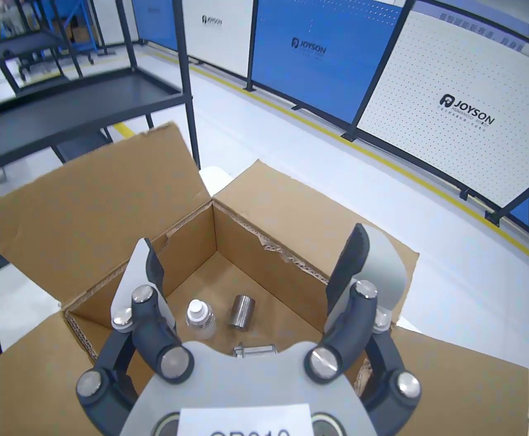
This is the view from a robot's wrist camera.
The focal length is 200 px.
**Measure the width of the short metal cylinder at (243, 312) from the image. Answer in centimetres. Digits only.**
3.7

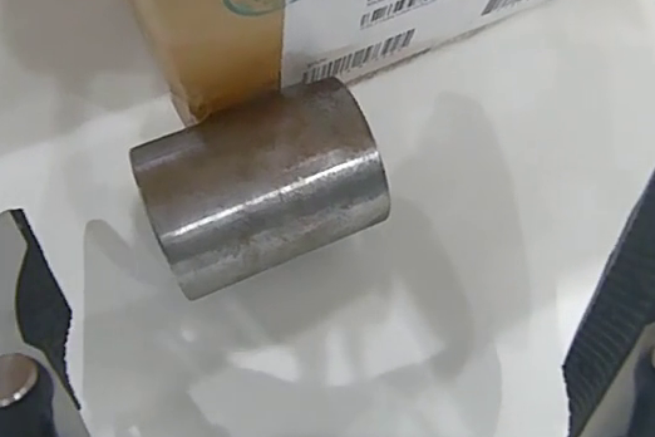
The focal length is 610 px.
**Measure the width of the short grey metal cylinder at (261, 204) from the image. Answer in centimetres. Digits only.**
5.2

